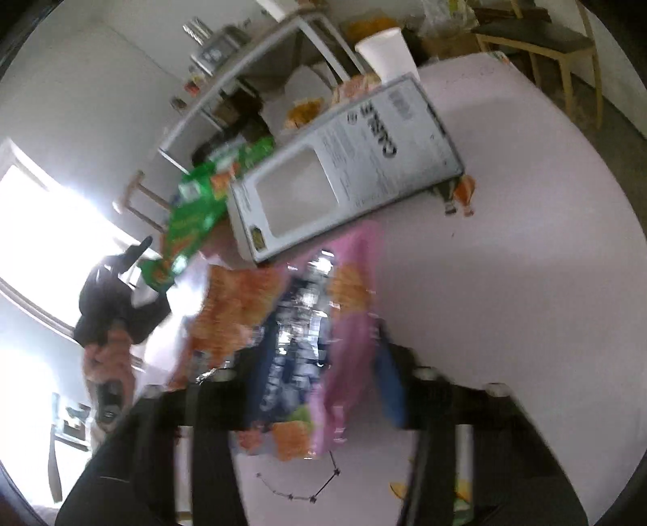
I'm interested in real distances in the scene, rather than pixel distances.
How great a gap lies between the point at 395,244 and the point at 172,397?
0.157m

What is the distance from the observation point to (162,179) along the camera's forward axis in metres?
1.839

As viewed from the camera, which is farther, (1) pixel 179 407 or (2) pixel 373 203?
(2) pixel 373 203

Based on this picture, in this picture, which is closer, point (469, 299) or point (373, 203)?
point (469, 299)

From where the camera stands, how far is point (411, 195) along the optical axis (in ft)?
0.537

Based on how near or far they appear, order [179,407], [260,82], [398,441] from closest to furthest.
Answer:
[179,407] → [398,441] → [260,82]

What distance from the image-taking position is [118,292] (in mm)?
199

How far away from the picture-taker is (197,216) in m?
0.312

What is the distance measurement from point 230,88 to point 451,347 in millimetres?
2469

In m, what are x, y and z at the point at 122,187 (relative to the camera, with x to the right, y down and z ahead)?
(-1.730, -0.700, 1.562)

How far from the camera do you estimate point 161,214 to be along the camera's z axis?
5.794 feet

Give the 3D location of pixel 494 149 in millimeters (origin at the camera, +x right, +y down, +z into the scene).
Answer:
(150, -103, 159)

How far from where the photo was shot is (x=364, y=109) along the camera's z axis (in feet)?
0.501

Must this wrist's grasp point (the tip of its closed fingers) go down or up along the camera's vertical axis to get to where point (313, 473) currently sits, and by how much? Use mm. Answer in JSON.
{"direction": "down", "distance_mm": 94}

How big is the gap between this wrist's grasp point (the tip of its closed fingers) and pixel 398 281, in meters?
0.059

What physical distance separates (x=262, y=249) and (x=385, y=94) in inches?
6.53

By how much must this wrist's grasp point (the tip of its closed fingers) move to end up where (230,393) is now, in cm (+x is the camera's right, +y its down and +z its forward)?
(-3.1, 0.5, -5.8)

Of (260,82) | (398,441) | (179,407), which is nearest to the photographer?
(179,407)

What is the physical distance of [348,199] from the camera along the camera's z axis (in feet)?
0.588

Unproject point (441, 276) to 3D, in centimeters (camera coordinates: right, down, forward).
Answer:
(7.2, 0.5, 13.7)

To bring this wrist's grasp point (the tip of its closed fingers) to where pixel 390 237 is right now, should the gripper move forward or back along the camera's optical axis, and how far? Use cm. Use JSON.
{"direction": "forward", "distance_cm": 4.4}

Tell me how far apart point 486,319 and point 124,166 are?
252.0 centimetres

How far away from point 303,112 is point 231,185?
10.43 inches

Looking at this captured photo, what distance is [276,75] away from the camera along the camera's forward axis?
165.1 cm

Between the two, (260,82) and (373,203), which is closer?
(373,203)

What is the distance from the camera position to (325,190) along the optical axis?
0.185m
